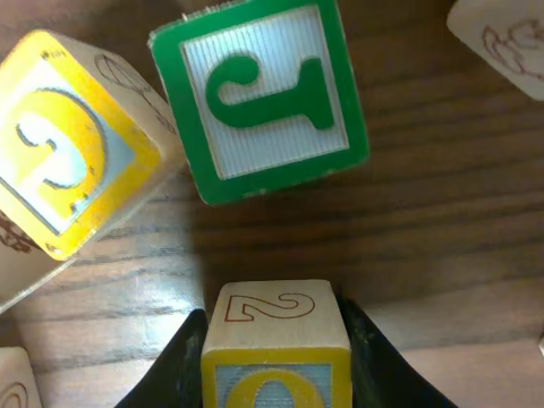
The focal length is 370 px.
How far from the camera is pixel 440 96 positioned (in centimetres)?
8.8

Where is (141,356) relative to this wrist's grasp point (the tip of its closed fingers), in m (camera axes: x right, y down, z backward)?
(-0.036, 0.010, -0.011)

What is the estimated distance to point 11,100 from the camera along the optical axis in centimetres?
6.0

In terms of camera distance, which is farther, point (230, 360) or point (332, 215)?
point (332, 215)

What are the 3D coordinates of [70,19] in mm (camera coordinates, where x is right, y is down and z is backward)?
(-48, -44, -86)

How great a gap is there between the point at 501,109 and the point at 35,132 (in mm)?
100

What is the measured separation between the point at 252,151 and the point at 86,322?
0.08 m

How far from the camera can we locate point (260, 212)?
95 millimetres

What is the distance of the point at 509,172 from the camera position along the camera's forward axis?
9.2 cm

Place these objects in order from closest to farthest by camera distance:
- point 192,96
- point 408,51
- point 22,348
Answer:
1. point 192,96
2. point 408,51
3. point 22,348

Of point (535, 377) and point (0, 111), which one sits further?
point (535, 377)

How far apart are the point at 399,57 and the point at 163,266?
8.0 cm

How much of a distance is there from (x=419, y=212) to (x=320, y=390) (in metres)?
0.05

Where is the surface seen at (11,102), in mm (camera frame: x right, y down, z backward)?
(-44, -17, -60)

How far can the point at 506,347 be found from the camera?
103mm

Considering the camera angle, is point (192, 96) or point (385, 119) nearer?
point (192, 96)

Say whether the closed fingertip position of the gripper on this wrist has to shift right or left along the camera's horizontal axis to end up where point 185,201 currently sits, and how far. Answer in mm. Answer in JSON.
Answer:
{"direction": "left", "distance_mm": 20}

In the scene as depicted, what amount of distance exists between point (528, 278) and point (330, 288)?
5.3 cm

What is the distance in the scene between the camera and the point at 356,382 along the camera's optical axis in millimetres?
72

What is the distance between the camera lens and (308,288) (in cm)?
9.4

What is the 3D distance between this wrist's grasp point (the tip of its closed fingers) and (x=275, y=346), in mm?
25

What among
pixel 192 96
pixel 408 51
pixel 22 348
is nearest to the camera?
pixel 192 96

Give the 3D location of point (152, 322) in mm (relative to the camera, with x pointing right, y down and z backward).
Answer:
(-34, 34, -103)

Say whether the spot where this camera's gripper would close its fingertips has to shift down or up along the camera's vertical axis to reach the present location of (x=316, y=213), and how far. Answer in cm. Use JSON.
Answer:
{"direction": "up", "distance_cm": 3.2}

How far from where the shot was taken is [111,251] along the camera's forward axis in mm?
99

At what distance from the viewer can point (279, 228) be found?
0.10m
